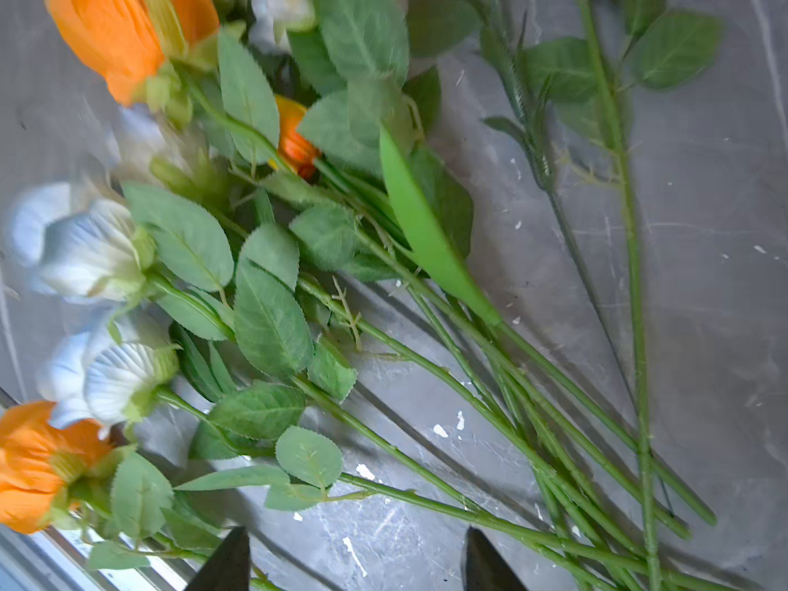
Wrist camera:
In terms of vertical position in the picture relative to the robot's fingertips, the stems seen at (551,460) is further up.
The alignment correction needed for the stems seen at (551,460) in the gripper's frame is 11.9 cm right and 7.7 cm down.
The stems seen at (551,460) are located 17.9 cm from the end effector's fingertips.
